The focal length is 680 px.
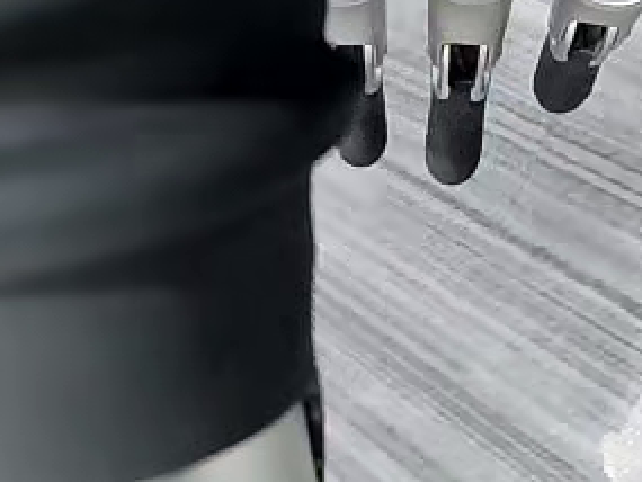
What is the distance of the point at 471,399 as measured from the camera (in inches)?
23.33

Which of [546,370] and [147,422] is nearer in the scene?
[147,422]

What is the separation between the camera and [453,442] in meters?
0.600

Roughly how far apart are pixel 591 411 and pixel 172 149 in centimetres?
55.4

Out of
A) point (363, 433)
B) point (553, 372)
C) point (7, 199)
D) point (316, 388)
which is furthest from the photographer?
point (363, 433)

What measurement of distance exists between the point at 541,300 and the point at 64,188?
556mm

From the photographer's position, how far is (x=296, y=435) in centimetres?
6.2

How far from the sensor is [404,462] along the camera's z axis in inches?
24.74

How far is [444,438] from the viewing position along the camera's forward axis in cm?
60.6

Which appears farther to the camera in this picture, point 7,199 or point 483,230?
point 483,230

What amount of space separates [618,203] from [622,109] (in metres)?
0.079

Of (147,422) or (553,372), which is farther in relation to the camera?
(553,372)

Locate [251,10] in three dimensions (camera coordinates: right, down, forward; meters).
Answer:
(-0.005, -0.017, 0.049)

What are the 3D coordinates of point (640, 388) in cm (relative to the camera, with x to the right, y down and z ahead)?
(25.0, 11.6, 51.4)

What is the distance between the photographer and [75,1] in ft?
0.146

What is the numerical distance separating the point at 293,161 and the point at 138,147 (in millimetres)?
12

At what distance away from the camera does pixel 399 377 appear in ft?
2.087

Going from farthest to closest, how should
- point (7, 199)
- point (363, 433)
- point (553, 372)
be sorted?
point (363, 433) → point (553, 372) → point (7, 199)

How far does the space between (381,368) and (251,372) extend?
1.984 feet

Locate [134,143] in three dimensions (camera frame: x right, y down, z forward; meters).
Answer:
(-0.013, -0.007, 0.048)

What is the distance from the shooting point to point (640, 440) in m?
0.512

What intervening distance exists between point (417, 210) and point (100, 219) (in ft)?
1.968

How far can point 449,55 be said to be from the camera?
14.2cm
